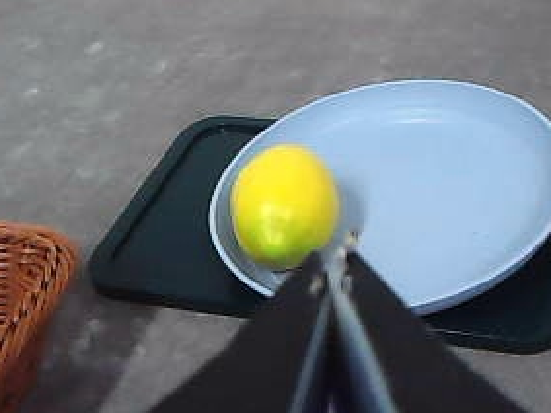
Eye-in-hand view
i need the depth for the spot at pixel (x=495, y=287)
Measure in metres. 0.438 m
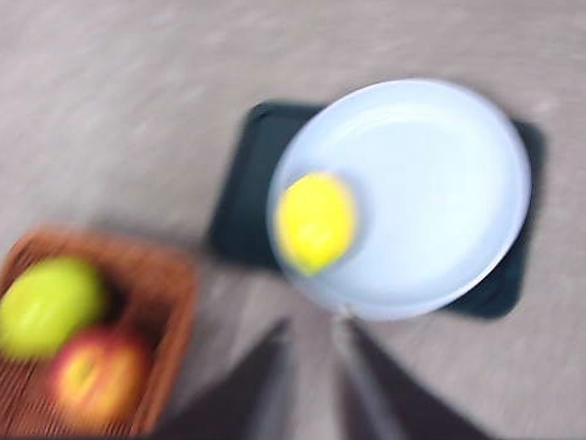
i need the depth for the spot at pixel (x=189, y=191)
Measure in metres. 0.532 m
